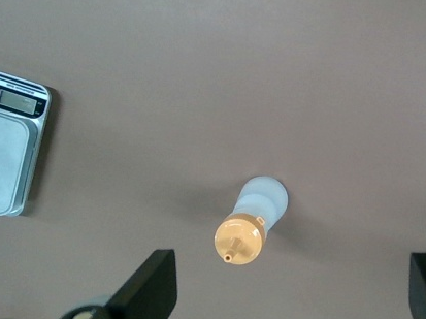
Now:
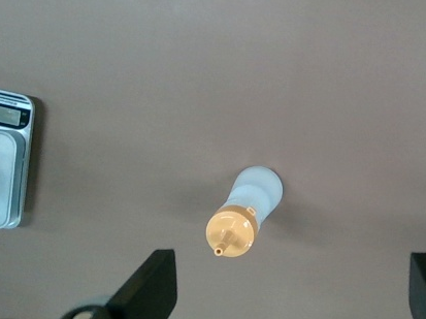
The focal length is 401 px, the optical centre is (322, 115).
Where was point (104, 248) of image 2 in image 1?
[103, 244]
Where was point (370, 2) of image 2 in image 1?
[391, 27]
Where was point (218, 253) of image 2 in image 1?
[227, 260]
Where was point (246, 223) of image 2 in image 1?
[254, 232]
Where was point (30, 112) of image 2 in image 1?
[46, 102]
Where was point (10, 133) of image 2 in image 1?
[24, 121]
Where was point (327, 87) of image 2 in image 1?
[341, 105]
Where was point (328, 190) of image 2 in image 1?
[332, 206]
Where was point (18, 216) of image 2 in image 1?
[21, 204]
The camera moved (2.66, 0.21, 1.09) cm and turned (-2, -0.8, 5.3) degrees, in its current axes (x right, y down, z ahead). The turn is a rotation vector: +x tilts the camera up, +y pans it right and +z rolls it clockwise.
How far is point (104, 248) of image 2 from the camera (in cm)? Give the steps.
Same point in image 1: (103, 244)
Lens distortion: small
Without the rotation = (103, 244) rotated by (2, 0.8, -5.3) degrees = (125, 247)
Parallax in x = 125 - 104 = 21 px
Pixels from centre = 125 - 322 = -197 px
Depth = (focal length × move right - pixels from centre × move ahead) / parallax = (401 × 2.66 - (-197) × 1.09) / 21 = (1066.66 - (-214.73)) / 21 = 1281.39 / 21 = 61.0 cm
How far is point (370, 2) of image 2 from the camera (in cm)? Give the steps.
Same point in image 1: (391, 27)
Lens distortion: small
Without the rotation = (391, 27) rotated by (2, 0.8, -5.3) degrees = (388, 6)
Parallax in x = 388 - 370 = 18 px
Pixels from centre = 388 - 322 = 66 px
Depth = (focal length × move right - pixels from centre × move ahead) / parallax = (401 × 2.66 - 66 × 1.09) / 18 = (1066.66 - 71.94) / 18 = 994.72 / 18 = 55.3 cm
